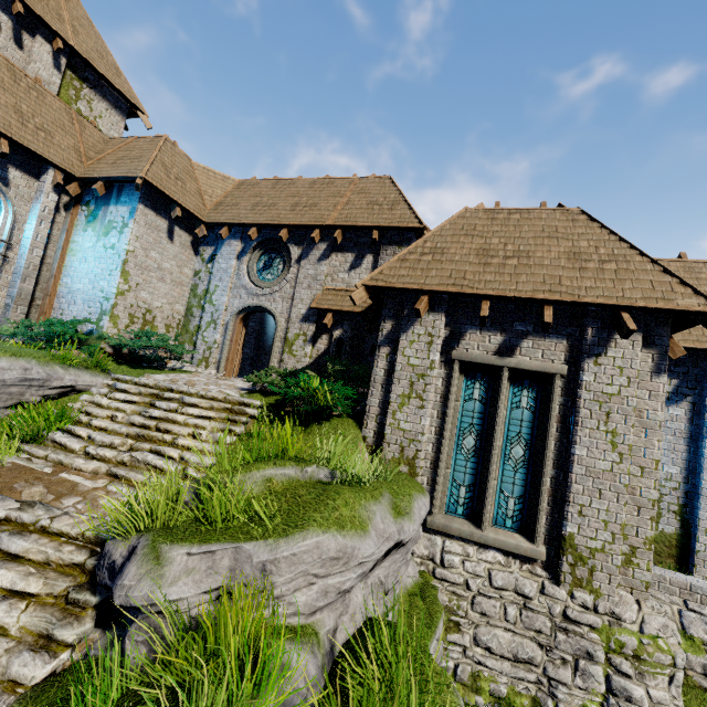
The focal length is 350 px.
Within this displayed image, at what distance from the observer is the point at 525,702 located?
643cm

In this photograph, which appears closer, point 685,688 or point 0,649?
point 0,649

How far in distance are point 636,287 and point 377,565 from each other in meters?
7.30

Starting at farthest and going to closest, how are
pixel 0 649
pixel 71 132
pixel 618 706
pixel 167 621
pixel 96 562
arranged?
pixel 71 132 > pixel 618 706 > pixel 96 562 > pixel 0 649 > pixel 167 621

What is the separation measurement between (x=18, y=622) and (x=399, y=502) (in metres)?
4.92

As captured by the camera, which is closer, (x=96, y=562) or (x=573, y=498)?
(x=96, y=562)

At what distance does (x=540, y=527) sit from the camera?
7113mm

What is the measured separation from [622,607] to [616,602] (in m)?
0.09

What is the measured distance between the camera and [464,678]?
668 centimetres

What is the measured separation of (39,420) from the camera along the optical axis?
24.0 feet

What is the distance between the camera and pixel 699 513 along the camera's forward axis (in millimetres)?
8680

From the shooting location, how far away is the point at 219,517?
3906mm

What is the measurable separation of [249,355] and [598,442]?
53.6ft

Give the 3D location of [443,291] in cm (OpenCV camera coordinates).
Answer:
(203, -141, 797)

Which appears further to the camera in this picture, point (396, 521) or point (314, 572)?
point (396, 521)

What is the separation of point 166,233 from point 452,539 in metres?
13.6

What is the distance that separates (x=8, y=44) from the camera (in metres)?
12.8

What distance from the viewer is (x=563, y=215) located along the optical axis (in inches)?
364

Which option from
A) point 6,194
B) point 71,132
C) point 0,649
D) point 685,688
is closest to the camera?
point 0,649

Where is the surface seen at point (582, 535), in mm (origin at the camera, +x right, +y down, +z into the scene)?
(4417, 3502, 6812)

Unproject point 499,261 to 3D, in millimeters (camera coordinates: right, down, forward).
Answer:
(3477, -2191, 8398)

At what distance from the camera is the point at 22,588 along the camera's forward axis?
4383mm

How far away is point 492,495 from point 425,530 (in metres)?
1.64
